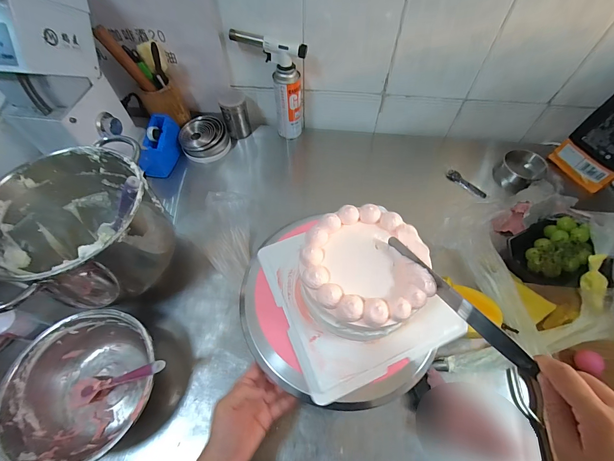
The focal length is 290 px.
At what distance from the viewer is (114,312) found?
0.462 metres

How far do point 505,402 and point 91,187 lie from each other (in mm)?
805

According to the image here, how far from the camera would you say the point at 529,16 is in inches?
22.31

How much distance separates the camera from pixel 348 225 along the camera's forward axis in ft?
1.241

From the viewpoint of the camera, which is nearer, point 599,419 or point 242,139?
point 599,419

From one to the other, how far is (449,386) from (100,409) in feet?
1.854

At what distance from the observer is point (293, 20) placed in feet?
2.010

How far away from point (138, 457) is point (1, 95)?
2.289ft

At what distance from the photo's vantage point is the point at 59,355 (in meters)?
0.475

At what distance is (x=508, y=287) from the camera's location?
1.700 feet

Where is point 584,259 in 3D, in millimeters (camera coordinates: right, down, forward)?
(512, 54, 540)

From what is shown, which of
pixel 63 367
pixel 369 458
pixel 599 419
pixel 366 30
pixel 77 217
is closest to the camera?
pixel 599 419

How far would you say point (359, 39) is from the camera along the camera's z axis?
0.637 meters

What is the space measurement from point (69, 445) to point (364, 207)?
21.58 inches

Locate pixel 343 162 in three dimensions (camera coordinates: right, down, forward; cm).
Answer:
(11.3, -20.9, 90.1)

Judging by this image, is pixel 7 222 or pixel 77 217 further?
pixel 77 217

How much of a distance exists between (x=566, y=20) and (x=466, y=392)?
72.2cm

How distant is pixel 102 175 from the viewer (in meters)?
0.525

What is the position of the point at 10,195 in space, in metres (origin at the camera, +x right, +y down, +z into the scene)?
(-0.457, -0.054, 0.450)

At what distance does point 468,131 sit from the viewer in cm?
80.5

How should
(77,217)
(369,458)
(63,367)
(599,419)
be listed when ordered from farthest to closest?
(77,217) → (63,367) → (369,458) → (599,419)

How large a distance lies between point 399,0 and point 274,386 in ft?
2.341
